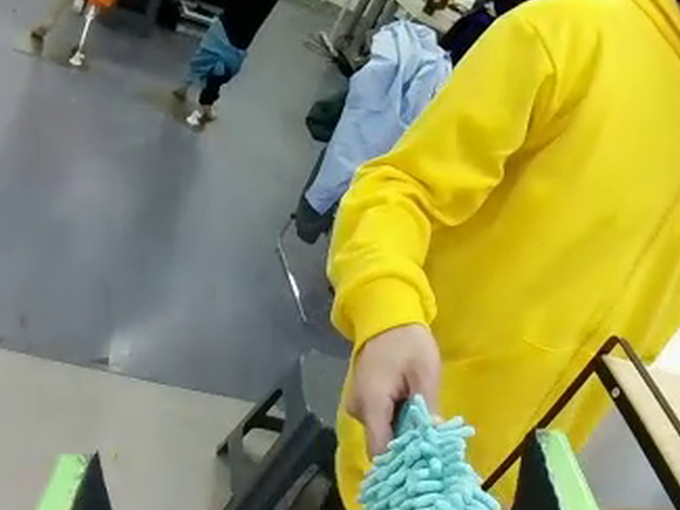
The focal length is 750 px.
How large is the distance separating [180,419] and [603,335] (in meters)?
1.451

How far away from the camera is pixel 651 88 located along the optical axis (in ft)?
2.259

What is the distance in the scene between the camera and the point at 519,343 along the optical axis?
2.579 ft

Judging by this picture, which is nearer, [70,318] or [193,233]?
[70,318]

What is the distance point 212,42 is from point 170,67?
0.641 m

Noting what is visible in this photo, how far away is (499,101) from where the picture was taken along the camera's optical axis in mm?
675

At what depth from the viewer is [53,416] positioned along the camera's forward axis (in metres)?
1.791

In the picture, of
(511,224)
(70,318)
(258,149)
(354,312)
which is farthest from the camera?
(258,149)

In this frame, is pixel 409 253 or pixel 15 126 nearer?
pixel 409 253

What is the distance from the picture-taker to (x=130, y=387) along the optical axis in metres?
2.009

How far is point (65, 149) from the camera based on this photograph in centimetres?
283.6

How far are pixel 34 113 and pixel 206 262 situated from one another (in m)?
1.049

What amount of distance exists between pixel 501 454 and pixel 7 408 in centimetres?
135.3

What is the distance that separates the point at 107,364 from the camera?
6.730ft

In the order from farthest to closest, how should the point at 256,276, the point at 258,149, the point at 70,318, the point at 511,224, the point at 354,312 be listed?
the point at 258,149 → the point at 256,276 → the point at 70,318 → the point at 511,224 → the point at 354,312

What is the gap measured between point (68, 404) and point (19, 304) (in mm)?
397

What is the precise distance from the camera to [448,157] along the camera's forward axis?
0.692 m

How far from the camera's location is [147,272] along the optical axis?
2475 millimetres

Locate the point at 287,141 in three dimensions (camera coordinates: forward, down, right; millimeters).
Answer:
(3894, -595, -268)

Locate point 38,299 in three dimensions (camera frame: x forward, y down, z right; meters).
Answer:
(2.110, 0.134, -0.889)

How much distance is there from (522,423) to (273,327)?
1.798 metres

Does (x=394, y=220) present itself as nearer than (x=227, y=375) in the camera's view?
Yes

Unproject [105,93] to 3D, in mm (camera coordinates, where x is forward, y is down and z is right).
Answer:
(3415, -777, -1106)
